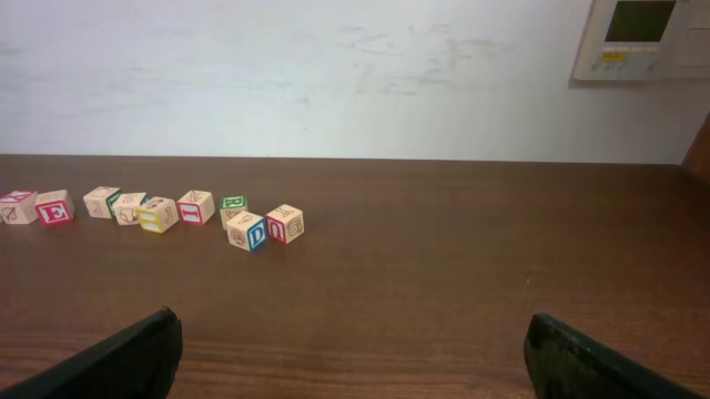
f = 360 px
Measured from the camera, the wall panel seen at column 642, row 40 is 0.519 m away.
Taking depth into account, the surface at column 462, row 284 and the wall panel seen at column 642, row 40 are 0.474 m apart.
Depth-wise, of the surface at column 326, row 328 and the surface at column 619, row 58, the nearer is the surface at column 326, row 328.
